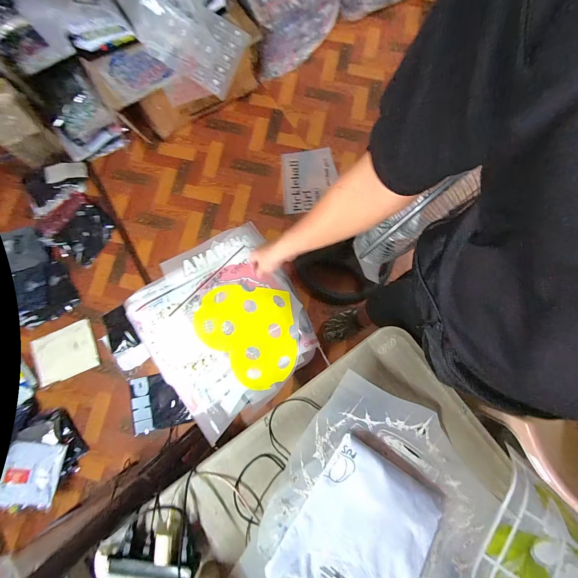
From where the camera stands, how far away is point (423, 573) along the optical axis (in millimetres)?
478

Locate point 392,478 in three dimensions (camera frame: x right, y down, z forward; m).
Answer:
(0.185, 0.337, 0.491)

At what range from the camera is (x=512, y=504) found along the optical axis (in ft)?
1.71

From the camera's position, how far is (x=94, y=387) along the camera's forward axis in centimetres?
132.4

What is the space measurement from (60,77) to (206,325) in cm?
174.7

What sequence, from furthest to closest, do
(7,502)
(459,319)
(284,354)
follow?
(7,502) > (284,354) > (459,319)

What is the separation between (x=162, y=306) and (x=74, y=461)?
3.667ft

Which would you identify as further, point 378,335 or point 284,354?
point 284,354

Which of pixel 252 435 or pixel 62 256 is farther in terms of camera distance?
pixel 62 256

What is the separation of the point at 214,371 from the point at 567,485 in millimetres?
1149

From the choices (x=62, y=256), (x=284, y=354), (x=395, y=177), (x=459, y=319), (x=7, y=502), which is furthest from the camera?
(x=62, y=256)

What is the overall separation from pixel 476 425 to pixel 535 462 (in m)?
0.60

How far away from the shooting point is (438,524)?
0.48m

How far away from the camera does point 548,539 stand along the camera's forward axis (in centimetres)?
50.4

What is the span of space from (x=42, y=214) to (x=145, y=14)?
111.1 centimetres

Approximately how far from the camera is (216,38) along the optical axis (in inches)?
50.62

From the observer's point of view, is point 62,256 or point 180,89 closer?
point 180,89

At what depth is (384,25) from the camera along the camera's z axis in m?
1.74

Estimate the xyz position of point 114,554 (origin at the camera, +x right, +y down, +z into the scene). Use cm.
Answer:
(-31.1, 47.2, 49.1)

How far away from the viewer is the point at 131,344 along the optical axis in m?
1.32

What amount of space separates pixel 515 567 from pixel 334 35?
241.2 cm

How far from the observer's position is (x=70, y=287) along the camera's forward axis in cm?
144.1

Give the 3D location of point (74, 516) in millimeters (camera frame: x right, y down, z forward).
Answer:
(-567, 603, 730)
